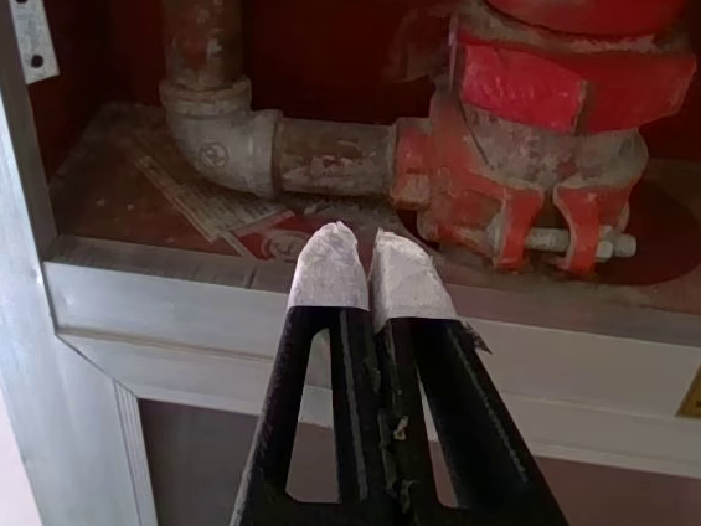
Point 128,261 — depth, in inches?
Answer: 12.8 in.
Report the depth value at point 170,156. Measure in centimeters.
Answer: 41.2 cm.
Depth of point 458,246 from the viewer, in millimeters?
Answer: 353 mm.
